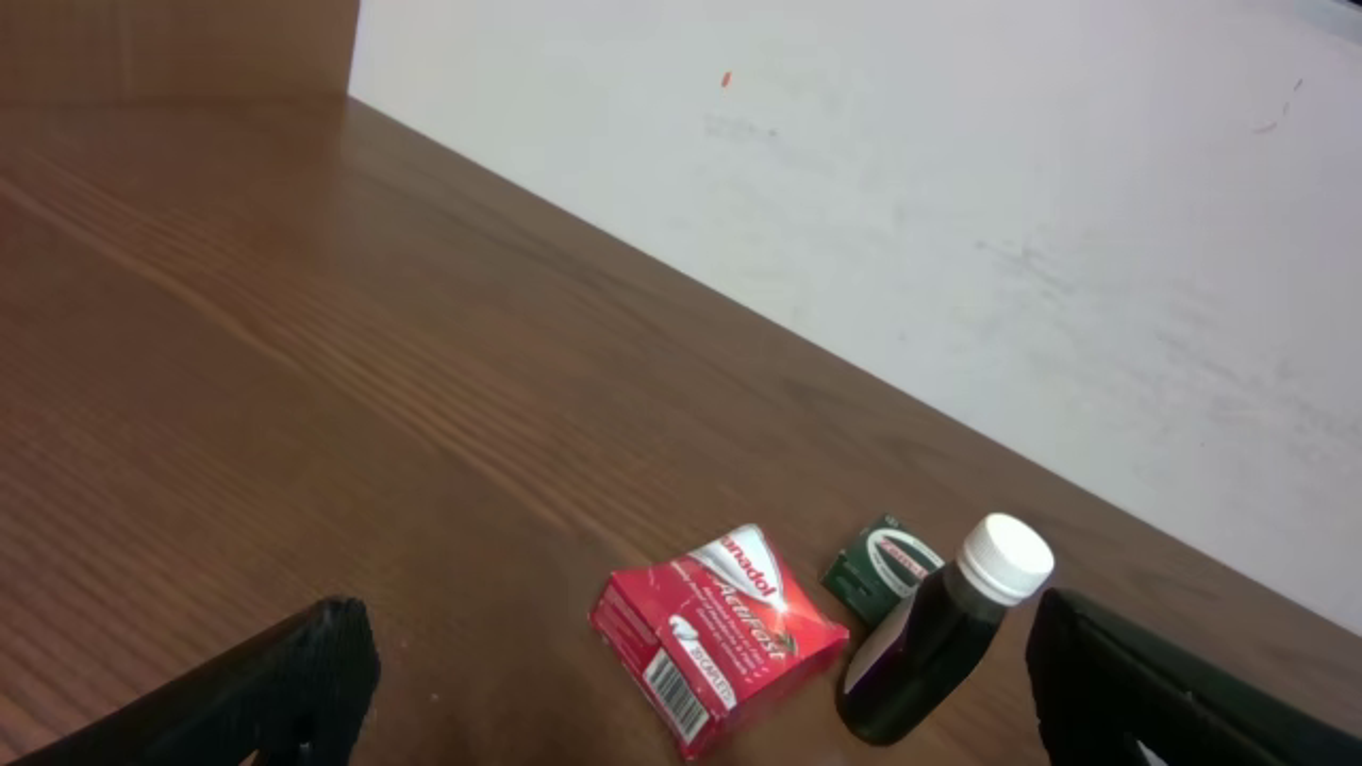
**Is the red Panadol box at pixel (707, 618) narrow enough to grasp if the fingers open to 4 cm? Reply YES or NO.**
NO

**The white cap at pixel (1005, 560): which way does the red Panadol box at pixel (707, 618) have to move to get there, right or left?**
right

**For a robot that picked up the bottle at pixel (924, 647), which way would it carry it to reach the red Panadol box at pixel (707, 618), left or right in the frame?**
left

